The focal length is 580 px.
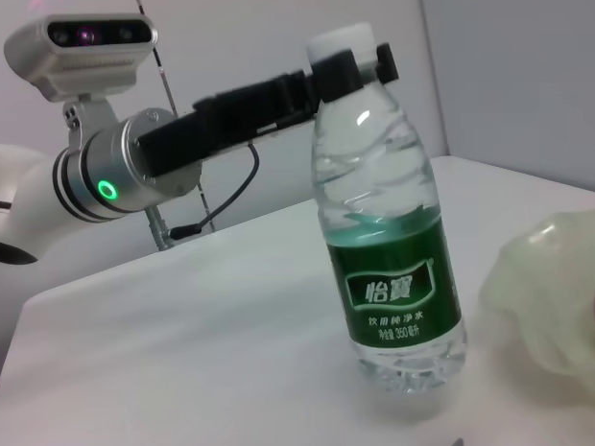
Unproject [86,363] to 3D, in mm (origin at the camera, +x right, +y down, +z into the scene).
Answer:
(-182, 121, 507)

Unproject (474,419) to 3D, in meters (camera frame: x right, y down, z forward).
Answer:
(0.099, 0.110, 0.328)

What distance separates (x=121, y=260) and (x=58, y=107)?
7.94 inches

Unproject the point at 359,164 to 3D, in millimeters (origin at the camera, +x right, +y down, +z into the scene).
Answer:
(29, -28, 272)

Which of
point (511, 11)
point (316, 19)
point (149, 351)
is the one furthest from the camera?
point (316, 19)

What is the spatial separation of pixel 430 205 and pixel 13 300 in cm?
61.1

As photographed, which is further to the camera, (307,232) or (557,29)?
(307,232)

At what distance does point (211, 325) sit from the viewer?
0.511 meters

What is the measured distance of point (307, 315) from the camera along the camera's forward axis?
48.7 centimetres

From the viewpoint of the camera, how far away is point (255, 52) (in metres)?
0.729

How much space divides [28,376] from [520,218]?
0.471 meters

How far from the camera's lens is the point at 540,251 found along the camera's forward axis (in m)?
0.401

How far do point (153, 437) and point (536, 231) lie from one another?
0.295 metres

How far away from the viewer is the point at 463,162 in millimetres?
766

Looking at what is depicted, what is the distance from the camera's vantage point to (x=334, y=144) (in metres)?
0.274

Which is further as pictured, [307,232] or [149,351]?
[307,232]

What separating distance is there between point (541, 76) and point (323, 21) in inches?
10.90

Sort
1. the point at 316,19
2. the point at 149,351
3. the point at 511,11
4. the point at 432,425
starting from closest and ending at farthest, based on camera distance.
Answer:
the point at 432,425, the point at 149,351, the point at 511,11, the point at 316,19

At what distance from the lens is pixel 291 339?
45.7 cm

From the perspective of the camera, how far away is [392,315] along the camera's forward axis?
291 mm

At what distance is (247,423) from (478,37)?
520mm

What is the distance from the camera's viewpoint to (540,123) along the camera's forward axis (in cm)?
63.2

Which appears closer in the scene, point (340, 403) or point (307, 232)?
point (340, 403)
